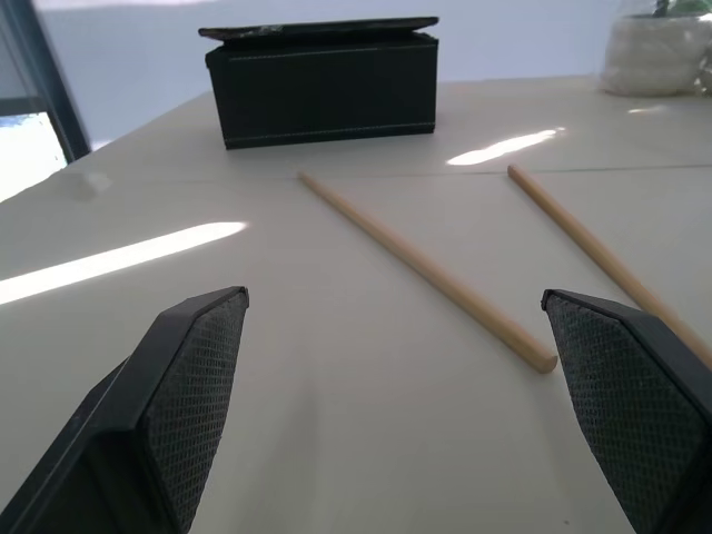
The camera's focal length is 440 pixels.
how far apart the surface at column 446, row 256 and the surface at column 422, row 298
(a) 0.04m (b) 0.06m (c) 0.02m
a
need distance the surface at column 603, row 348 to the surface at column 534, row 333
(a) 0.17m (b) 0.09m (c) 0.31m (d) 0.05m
b
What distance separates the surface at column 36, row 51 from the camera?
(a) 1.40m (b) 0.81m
b
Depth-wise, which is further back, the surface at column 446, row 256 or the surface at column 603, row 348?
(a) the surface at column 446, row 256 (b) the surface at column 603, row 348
a
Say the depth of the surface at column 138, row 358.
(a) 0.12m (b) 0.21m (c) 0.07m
c
